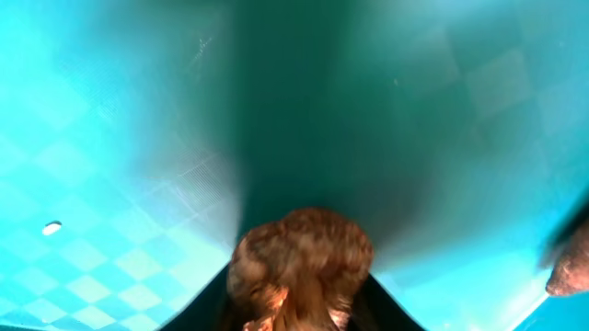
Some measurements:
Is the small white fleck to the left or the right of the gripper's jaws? Left
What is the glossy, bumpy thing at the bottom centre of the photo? It is a brown, lumpy chunk that looks like a piece of food, though it's hard to say exactly what.
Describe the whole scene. A shiny brown lump sits at the bottom centre, by the dark jaws of a gripper, above a teal surface with a checkered pattern. Another brownish piece is partly in view at the right edge, and a small white fleck lies on the left. A dark, blurry shadow or reflection runs down the middle.
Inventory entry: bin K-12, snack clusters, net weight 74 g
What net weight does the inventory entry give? 74 g
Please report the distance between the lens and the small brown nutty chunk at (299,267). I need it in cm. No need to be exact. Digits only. 7
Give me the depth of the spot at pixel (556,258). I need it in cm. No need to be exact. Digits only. 9
